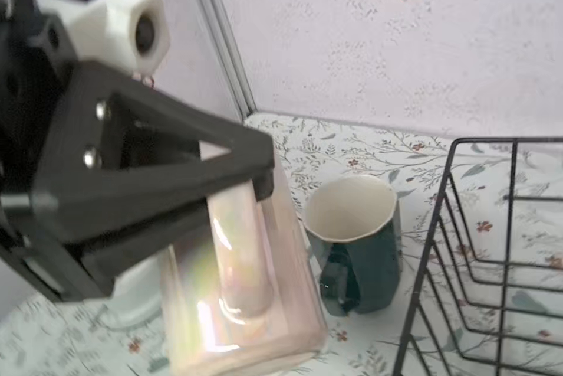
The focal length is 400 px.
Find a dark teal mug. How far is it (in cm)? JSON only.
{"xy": [356, 258], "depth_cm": 33.1}
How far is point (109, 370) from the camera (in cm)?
44.4
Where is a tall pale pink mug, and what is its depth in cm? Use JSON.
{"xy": [246, 312], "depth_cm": 17.1}
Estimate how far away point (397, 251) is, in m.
0.353
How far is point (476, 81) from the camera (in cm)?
53.2
